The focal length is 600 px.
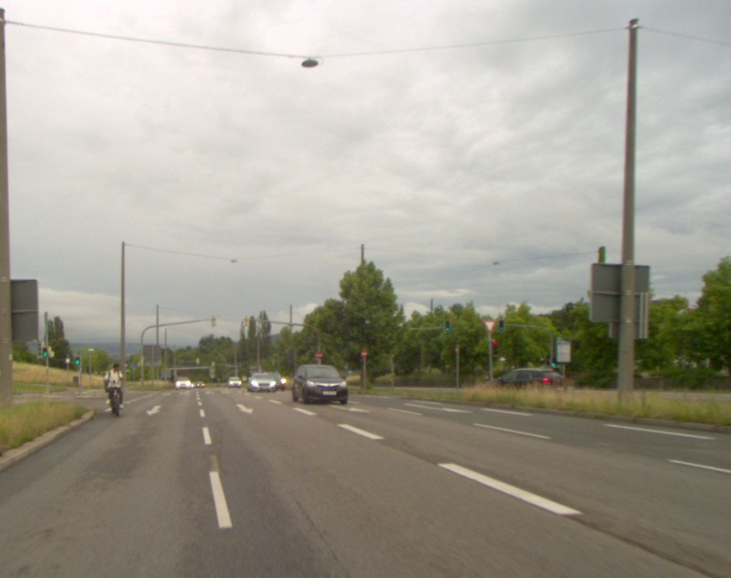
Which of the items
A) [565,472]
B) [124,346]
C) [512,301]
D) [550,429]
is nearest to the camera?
[565,472]

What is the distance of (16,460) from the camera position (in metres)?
8.93

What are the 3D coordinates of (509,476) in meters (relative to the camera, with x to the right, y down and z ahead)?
(1.94, 2.67, 8.93)

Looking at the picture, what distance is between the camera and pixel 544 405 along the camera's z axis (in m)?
21.4

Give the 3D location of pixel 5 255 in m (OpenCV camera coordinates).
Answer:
(-10.08, -1.05, 15.46)

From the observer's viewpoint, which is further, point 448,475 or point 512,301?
point 512,301

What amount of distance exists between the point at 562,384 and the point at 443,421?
9.35 m

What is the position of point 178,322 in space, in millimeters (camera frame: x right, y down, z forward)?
(-16391, 2740, 50349)

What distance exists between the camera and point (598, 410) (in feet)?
64.0

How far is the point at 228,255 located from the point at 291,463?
126ft

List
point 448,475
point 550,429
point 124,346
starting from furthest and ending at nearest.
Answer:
1. point 124,346
2. point 550,429
3. point 448,475

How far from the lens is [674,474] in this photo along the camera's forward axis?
31.6 feet

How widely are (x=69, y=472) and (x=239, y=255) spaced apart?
40.3m

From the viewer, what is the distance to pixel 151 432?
13669 millimetres

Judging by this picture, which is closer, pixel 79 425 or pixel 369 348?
pixel 79 425

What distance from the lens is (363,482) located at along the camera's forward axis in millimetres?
8212

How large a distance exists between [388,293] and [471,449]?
34409 millimetres

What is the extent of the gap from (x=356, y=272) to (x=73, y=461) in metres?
37.6

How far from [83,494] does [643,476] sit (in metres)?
7.83

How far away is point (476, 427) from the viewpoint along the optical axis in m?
15.7

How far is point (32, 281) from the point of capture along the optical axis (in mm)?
15720

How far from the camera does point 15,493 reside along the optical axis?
23.2 feet

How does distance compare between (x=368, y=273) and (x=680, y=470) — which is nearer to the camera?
(x=680, y=470)
